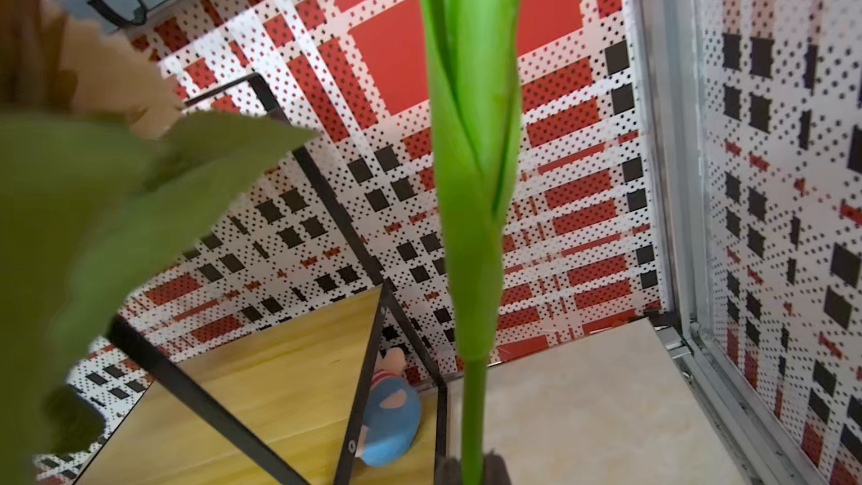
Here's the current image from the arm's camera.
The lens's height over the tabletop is 35.9 cm.
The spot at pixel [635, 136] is 19.9 cm above the tabletop.
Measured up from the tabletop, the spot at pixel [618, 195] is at 14.6 cm.
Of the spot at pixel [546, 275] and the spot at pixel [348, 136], the spot at pixel [348, 136] is higher.
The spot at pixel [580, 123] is 23.0 cm above the tabletop.
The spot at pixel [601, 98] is 24.4 cm above the tabletop.
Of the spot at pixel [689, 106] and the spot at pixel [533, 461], the spot at pixel [689, 106] is higher.
